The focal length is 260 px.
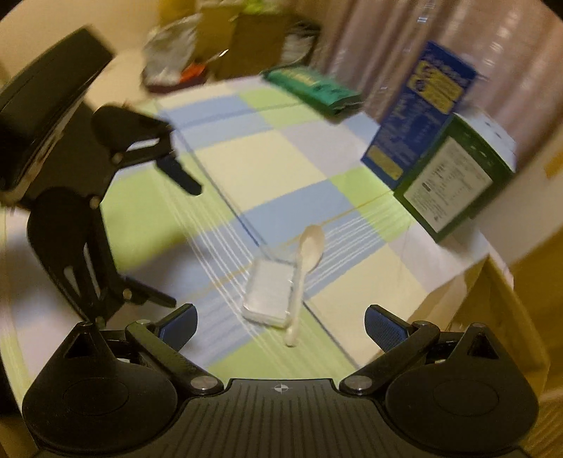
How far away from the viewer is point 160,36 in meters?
0.781

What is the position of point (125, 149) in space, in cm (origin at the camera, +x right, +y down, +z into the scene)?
(-11.0, -6.7, 15.6)

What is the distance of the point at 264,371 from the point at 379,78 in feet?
4.879

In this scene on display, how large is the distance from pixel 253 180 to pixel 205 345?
0.803ft

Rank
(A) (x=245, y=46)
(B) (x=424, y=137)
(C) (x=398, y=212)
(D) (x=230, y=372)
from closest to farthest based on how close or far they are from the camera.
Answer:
(D) (x=230, y=372) → (B) (x=424, y=137) → (C) (x=398, y=212) → (A) (x=245, y=46)

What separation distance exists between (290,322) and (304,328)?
0.057 feet

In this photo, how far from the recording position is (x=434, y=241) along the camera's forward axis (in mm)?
422

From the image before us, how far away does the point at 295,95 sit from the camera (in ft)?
1.814

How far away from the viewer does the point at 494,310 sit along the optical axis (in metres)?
0.262

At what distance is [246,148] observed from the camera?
1.382 feet

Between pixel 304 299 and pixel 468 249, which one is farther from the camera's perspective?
pixel 468 249

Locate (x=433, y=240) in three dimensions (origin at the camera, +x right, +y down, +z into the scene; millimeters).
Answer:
(279, -5, 422)

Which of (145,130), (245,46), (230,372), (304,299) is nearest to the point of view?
(145,130)

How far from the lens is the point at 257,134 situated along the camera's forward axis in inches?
17.68

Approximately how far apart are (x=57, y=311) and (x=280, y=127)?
47.5 centimetres

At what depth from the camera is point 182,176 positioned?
0.207 meters

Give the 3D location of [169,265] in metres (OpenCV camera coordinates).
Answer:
(-0.128, 0.025, 0.287)

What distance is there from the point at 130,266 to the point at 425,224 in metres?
0.466

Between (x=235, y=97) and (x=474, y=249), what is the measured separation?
0.604m

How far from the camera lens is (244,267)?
0.312 metres

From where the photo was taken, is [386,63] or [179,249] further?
[386,63]

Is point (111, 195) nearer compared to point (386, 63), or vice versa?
point (111, 195)

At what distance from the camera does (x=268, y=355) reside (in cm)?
26.4
